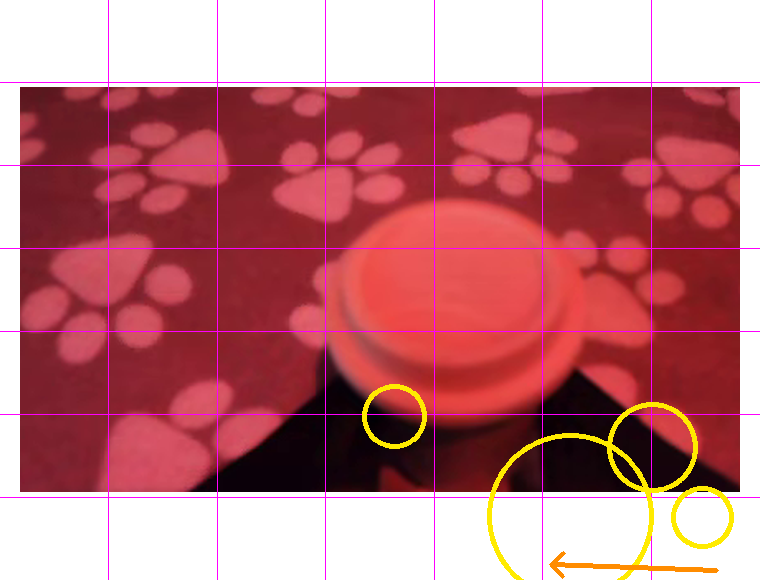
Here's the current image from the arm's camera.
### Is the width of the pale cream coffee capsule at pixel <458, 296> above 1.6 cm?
yes

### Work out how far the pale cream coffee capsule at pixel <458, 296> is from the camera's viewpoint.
9.9 cm

